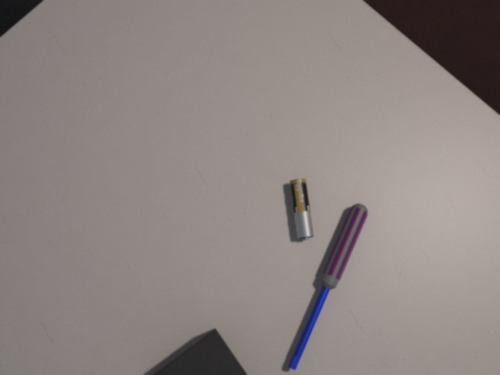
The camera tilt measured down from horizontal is 78°.
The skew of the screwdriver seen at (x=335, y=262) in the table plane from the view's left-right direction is 65°.
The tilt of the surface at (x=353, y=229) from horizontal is 7°.
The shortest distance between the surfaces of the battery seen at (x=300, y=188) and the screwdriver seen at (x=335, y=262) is 1.9 cm.
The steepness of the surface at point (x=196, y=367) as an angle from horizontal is 0°.
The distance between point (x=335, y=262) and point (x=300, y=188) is 6.8 cm.
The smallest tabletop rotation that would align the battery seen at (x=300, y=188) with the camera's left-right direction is 83°.
